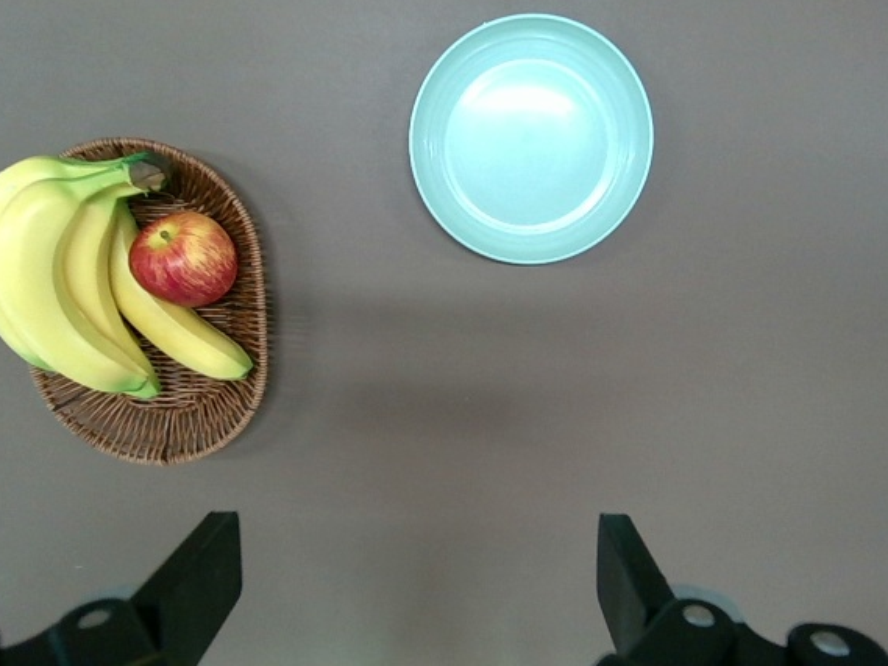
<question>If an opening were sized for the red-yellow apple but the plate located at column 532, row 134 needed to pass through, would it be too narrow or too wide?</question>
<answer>too narrow</answer>
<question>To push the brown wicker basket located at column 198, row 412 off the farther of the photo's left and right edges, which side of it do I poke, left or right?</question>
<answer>left</answer>
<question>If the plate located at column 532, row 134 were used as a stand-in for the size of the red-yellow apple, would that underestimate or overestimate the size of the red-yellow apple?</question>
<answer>overestimate</answer>
